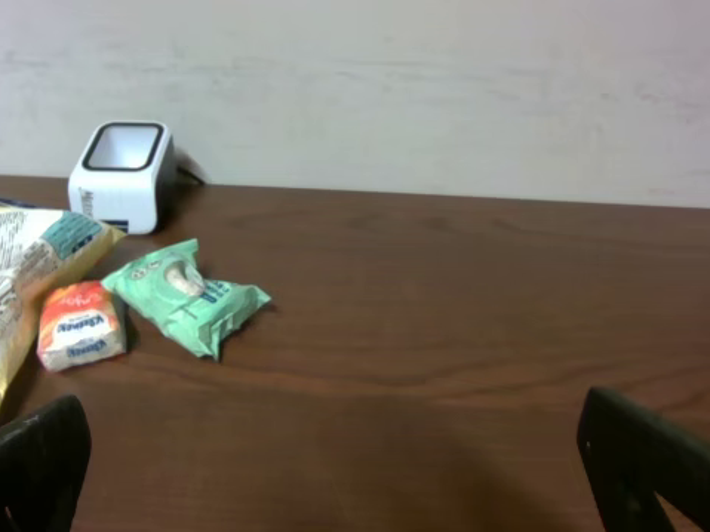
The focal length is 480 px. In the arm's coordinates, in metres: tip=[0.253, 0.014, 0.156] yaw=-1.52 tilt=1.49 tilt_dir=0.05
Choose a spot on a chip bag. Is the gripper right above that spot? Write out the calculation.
Chip bag: at (200, 308)
Going straight down, the gripper lands: below the picture
Offset right in the picture ≈ -0.089 m
Offset up in the picture ≈ 0.213 m
Picture right, in the arm's axes = (cos(yaw), sin(yaw)) = (cos(-1.52), sin(-1.52)) = (0.051, -0.999)
Picture up, in the arm's axes = (-sin(yaw), cos(yaw)) = (0.999, 0.051)
Move = offset right × picture right + offset up × picture up = -0.089 × (0.051, -0.999) + 0.213 × (0.999, 0.051) = (0.208, 0.100) m
Goal = tip + move = (0.253, 0.014) + (0.208, 0.100) = (0.461, 0.114) m
Length of the move = √(0.208² + 0.100²) = 0.231 m
Lined up (within 0.02 m)? 0.231 ≥ 0.02, so no
